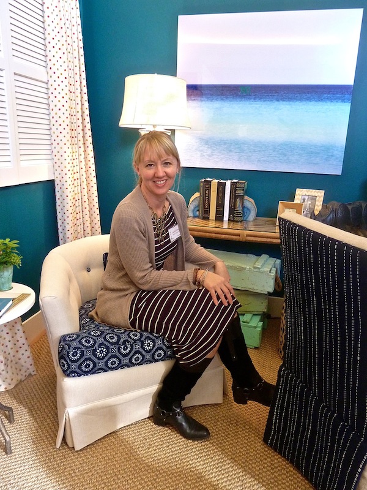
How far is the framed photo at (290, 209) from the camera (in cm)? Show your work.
Opposite edges: (277, 213), (302, 213)
True size ≈ 15.3 cm
Size in the image = 302 - 277 = 25 px
Focal length ≈ 350 px
Depth = focal length * true size / size in the image = 350 * 15.3 / 25 = 214.2 cm
